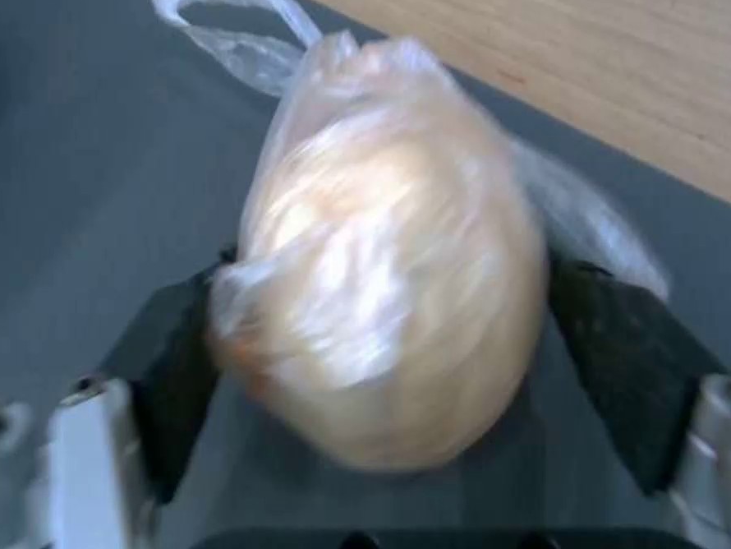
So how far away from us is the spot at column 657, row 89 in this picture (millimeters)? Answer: That's 192 millimeters.
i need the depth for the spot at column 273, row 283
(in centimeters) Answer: Roughly 9.5 centimeters from the viewpoint.
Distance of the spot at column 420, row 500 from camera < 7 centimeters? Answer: Nope
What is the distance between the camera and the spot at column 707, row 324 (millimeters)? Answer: 143 millimeters from the camera.
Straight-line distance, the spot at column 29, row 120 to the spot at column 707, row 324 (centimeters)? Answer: Straight line: 26.3 centimeters.
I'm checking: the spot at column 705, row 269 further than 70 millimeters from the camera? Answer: Yep
